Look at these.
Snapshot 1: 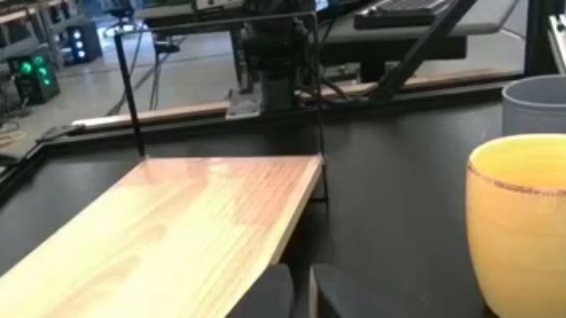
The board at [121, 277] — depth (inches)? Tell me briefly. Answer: The board at [121, 277] sits about 14.3 in away.
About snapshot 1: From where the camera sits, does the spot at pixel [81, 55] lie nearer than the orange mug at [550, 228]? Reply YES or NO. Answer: NO
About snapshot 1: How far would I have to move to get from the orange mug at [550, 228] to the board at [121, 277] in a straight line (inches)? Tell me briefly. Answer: Estimated: 10.9 in.
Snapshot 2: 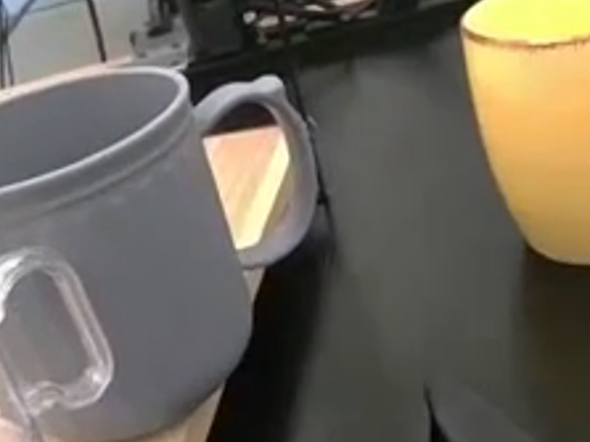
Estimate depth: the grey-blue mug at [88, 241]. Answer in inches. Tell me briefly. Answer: About 8.6 in.
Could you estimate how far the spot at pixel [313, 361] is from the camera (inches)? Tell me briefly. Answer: 13.9 in, roughly.
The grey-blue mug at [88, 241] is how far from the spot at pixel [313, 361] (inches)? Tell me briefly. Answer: My estimate is 6.1 in.
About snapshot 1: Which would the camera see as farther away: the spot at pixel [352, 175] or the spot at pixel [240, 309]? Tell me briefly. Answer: I think the spot at pixel [352, 175].
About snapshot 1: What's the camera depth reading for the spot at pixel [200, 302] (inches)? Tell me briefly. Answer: About 12.8 in from the camera.
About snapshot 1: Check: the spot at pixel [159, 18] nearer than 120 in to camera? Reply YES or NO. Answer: YES
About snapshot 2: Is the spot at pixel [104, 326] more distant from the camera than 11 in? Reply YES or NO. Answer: NO
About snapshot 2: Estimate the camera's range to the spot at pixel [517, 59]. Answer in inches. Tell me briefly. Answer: The spot at pixel [517, 59] sits about 12.5 in away.
